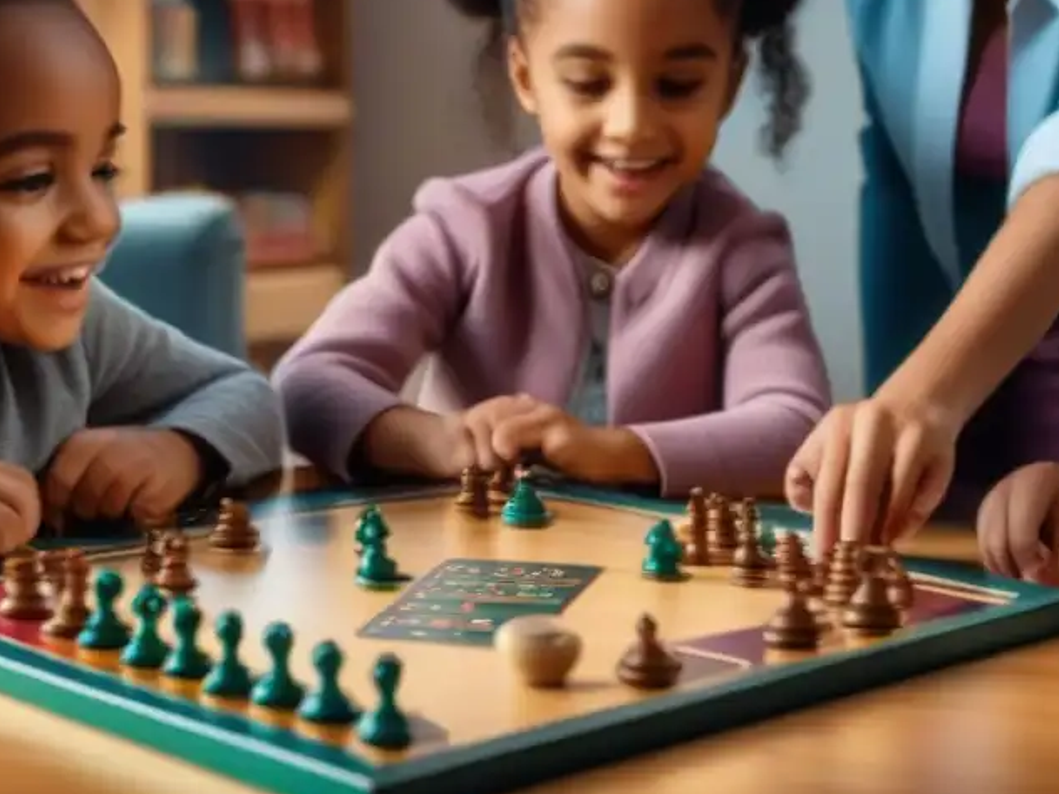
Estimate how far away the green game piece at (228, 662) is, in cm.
72.8
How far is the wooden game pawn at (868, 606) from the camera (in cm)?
85.4
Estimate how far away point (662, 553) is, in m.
0.971
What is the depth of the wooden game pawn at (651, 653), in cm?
75.6
